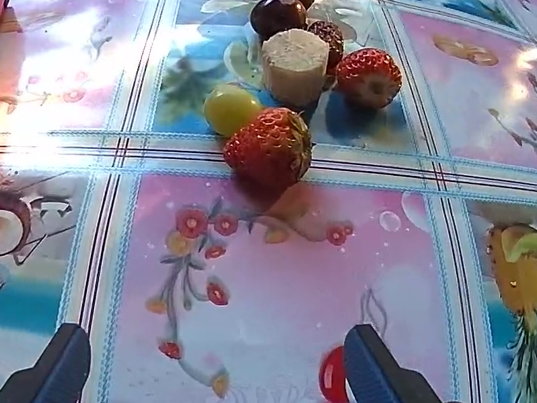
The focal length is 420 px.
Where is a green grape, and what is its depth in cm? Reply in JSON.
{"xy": [230, 105], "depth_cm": 16.1}
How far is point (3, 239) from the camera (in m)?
0.15
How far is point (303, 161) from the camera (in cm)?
14.7
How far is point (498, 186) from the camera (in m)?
0.17
